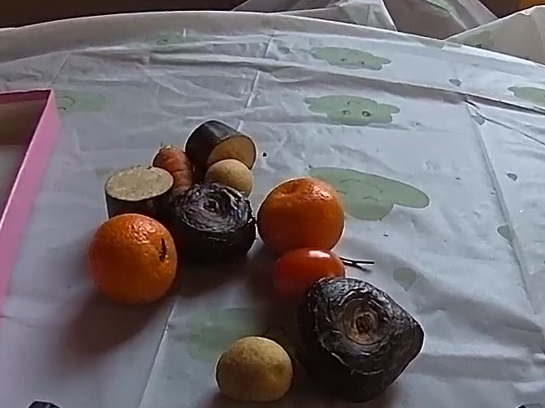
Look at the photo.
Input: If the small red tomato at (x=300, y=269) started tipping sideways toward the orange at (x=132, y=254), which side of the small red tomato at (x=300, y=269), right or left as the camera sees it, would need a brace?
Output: Left
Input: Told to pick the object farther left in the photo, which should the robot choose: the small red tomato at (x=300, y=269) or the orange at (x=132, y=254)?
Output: The orange
